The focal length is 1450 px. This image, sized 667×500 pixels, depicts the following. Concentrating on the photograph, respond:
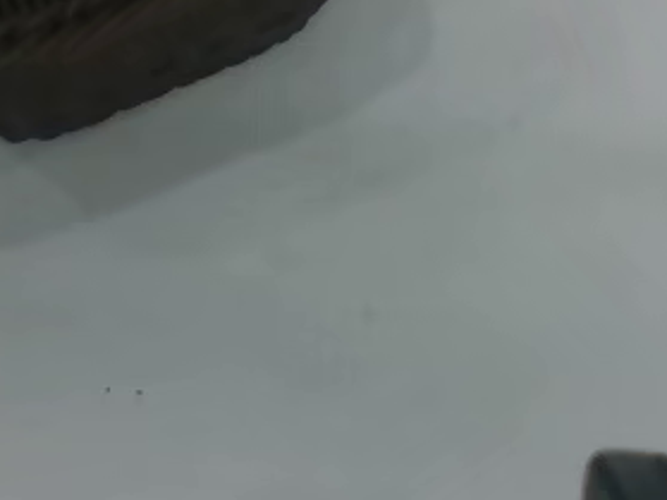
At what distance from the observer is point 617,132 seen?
0.52 meters

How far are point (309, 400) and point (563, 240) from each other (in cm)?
10.4

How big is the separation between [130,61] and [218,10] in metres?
0.03

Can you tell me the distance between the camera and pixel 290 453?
452 millimetres

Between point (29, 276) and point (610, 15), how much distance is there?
23.2 cm

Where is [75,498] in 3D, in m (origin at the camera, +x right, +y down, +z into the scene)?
(-0.078, 0.076, 0.440)

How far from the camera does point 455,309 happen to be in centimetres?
47.9

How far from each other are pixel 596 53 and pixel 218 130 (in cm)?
13.9

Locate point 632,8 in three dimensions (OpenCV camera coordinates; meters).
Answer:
(0.109, -0.089, 0.543)

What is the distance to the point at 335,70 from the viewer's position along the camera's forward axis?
0.52 metres

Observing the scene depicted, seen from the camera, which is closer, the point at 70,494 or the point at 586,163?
the point at 70,494

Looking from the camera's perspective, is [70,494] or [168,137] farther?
[168,137]

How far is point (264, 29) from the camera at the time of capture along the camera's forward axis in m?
0.50

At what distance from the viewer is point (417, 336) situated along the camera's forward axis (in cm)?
47.4

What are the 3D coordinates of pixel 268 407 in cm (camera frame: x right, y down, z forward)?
(-2.0, 5.0, 45.8)

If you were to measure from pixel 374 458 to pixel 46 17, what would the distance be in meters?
0.17

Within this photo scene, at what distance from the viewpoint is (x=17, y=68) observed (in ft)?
1.30

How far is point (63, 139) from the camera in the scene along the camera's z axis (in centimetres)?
49.9

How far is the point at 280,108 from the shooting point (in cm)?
51.2
